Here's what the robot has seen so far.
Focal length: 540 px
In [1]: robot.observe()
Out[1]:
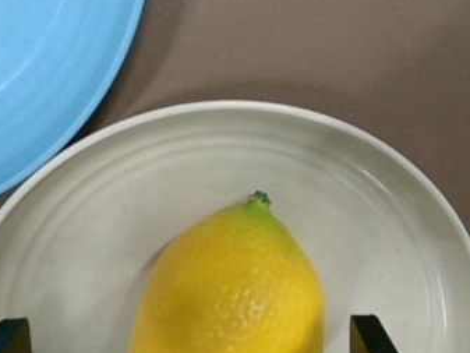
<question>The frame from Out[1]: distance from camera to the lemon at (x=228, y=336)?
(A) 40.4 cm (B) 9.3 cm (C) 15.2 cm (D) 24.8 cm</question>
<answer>(C)</answer>
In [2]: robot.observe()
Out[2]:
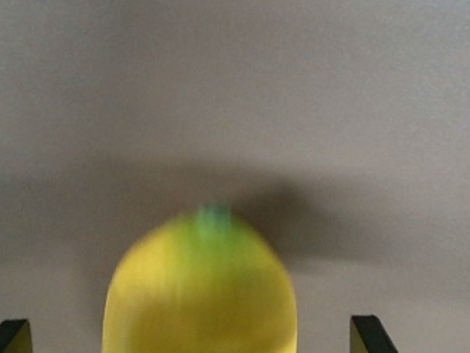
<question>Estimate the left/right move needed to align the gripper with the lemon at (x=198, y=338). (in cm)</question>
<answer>0.3 cm right</answer>
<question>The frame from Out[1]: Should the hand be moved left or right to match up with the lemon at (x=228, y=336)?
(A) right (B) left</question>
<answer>(A)</answer>
